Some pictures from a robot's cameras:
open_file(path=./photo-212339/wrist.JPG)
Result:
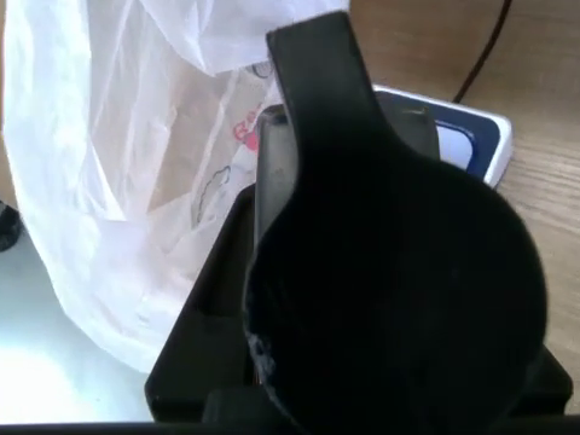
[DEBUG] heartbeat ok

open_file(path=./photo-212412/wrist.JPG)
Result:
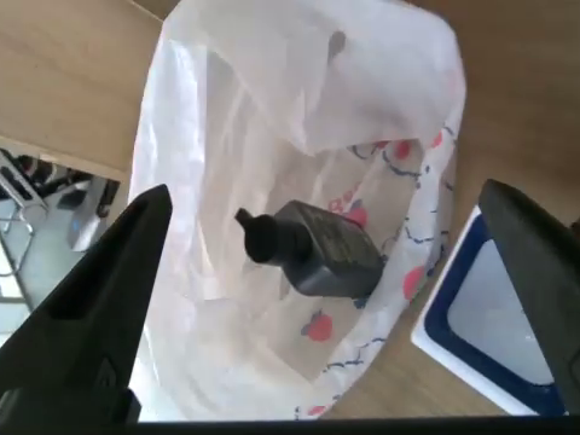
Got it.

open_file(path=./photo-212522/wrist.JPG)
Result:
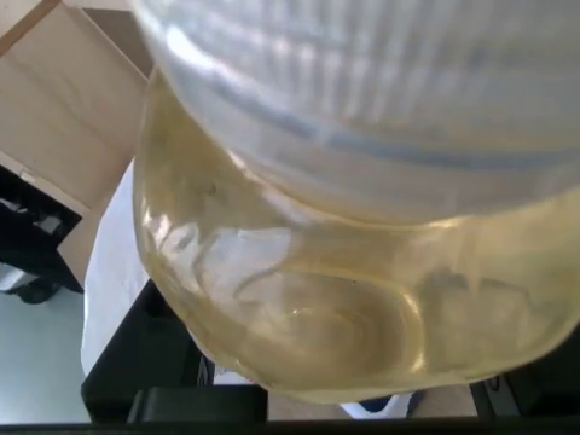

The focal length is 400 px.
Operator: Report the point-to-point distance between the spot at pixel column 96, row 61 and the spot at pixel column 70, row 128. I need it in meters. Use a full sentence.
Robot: Taking depth into account, the spot at pixel column 96, row 61 and the spot at pixel column 70, row 128 are 0.120 m apart.
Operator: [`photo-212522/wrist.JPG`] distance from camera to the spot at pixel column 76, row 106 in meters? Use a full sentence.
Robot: Relative to the camera, the spot at pixel column 76, row 106 sits at a depth of 0.646 m.
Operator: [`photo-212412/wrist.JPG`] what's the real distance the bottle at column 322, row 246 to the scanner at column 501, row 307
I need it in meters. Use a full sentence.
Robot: The direct distance between the bottle at column 322, row 246 and the scanner at column 501, row 307 works out to 0.115 m.
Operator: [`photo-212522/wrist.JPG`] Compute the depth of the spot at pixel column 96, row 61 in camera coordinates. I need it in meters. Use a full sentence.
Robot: Looking through the camera, the spot at pixel column 96, row 61 is about 0.631 m away.
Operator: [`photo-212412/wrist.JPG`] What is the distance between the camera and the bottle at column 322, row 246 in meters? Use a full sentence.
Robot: Seen from the camera, the bottle at column 322, row 246 lies at a depth of 0.276 m.
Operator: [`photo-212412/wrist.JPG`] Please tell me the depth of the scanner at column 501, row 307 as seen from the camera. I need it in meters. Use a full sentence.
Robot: Relative to the camera, the scanner at column 501, row 307 sits at a depth of 0.230 m.
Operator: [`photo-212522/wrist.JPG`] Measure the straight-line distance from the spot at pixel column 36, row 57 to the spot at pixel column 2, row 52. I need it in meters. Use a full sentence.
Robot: The spot at pixel column 2, row 52 lies at a distance from the spot at pixel column 36, row 57 of about 0.041 m.
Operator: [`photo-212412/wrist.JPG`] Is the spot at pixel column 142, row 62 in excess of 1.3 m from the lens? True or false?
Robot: False
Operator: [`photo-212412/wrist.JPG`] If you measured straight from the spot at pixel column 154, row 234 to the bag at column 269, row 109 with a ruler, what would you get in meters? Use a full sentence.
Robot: The distance separating the spot at pixel column 154, row 234 and the bag at column 269, row 109 is roughly 0.222 m.
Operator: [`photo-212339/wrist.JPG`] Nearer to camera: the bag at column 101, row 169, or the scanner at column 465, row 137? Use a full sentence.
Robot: The bag at column 101, row 169 and the scanner at column 465, row 137 differ in depth, and the closer of them is the scanner.
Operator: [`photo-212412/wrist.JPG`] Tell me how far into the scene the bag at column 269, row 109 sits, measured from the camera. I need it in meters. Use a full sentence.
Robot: By my estimate, the bag at column 269, row 109 is 0.313 m from the camera.
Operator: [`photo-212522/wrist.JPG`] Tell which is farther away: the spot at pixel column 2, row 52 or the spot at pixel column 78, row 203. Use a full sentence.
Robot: Between the spot at pixel column 2, row 52 and the spot at pixel column 78, row 203, the one lying at greater depth is the spot at pixel column 78, row 203.
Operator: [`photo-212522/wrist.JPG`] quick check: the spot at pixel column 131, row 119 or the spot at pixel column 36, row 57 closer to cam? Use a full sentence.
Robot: The spot at pixel column 131, row 119 and the spot at pixel column 36, row 57 differ in depth, and the closer of them is the spot at pixel column 36, row 57.
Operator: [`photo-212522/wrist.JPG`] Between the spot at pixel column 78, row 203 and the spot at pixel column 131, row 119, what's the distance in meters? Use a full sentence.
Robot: The distance from the spot at pixel column 78, row 203 to the spot at pixel column 131, row 119 is 0.185 m.
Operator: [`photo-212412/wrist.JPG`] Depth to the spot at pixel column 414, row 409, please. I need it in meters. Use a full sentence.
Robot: The camera's distance to the spot at pixel column 414, row 409 comes out to 0.289 m.
